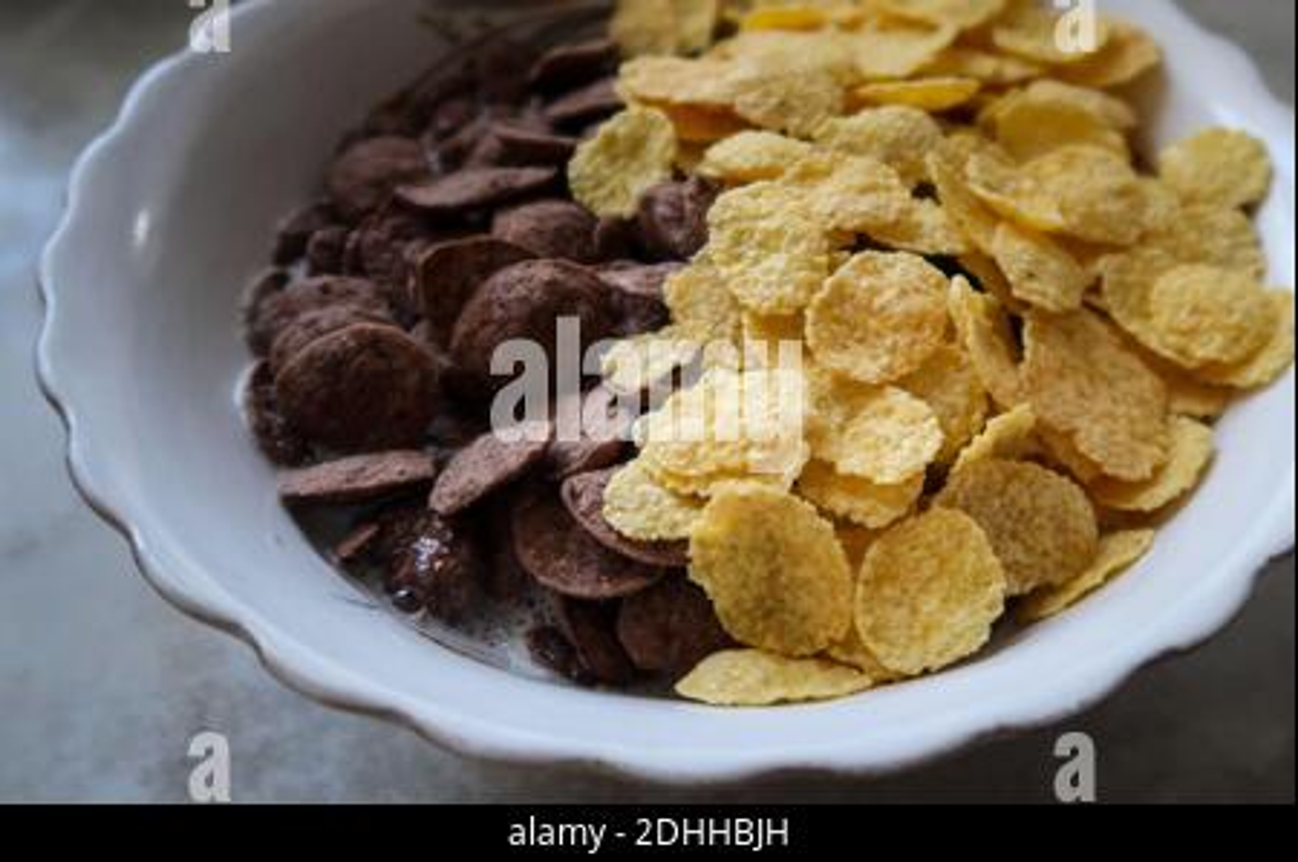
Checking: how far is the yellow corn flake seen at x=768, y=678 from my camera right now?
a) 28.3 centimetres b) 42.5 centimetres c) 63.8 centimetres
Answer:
a
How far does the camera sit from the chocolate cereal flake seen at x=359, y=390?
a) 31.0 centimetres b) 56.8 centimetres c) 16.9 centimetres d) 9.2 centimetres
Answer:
a
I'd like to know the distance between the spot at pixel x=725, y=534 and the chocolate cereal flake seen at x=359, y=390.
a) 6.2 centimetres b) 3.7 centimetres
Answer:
a
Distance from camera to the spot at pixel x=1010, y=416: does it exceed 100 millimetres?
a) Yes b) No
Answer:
a
